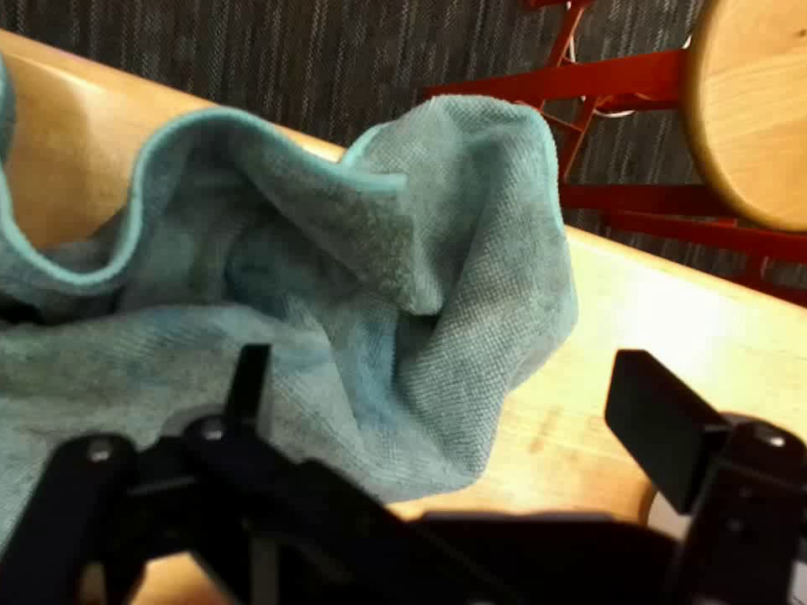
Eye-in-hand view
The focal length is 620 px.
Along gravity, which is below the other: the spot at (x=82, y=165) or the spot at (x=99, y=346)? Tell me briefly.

It's the spot at (x=82, y=165).

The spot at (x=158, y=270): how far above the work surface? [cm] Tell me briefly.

Its height is 1.9 cm.

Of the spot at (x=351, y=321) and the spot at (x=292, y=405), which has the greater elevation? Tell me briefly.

It's the spot at (x=292, y=405).

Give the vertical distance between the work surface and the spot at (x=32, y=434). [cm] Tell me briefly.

Its height is 2.9 cm.

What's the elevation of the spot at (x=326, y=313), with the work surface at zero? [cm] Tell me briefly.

It's 2.6 cm up.

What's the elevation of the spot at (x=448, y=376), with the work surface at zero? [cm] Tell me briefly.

It's 5.0 cm up.

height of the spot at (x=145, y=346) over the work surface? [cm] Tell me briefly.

Its height is 4.4 cm.

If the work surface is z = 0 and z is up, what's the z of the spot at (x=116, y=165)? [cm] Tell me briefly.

It's 0.0 cm up.

